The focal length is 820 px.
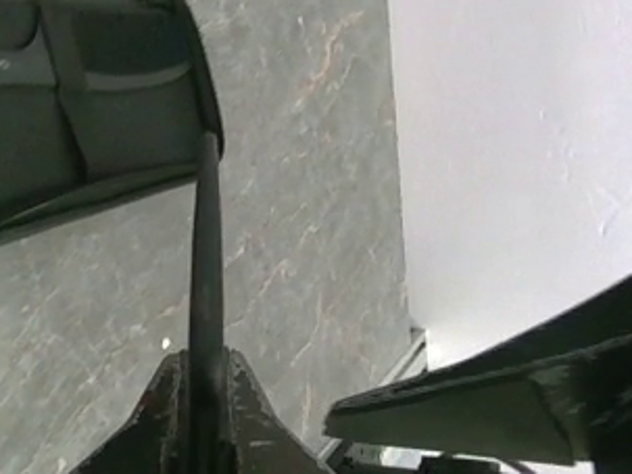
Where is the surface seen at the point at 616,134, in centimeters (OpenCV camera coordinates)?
(28.1, -9.6, 81.2)

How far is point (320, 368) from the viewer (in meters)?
0.639

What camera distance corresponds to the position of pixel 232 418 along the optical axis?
0.344 ft

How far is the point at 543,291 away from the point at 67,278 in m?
0.618

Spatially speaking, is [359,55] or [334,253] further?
[359,55]

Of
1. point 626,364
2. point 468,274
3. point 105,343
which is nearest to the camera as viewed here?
point 626,364

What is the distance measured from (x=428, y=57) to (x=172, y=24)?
0.478m

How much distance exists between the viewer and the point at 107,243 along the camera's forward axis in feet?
1.252

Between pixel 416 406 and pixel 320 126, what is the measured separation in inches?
17.72

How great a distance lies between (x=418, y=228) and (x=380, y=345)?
16.3cm

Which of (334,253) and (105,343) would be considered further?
(334,253)

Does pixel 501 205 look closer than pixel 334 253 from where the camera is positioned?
No

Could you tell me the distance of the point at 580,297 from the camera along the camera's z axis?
2.802ft

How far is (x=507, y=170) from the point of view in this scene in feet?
2.788

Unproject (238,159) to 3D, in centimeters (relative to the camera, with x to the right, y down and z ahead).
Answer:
(-4.9, -4.8, 51.1)

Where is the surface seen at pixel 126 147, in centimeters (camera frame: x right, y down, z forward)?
(-8.6, -4.1, 36.6)

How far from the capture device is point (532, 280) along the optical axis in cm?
86.9

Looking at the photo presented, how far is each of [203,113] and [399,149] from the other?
18.55 inches

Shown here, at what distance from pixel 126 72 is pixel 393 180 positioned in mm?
480

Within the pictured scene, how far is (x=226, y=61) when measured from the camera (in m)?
0.498

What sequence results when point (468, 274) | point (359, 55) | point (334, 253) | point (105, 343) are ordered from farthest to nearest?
1. point (468, 274)
2. point (359, 55)
3. point (334, 253)
4. point (105, 343)

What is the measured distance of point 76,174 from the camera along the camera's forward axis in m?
0.331

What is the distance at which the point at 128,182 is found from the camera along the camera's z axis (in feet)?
1.176
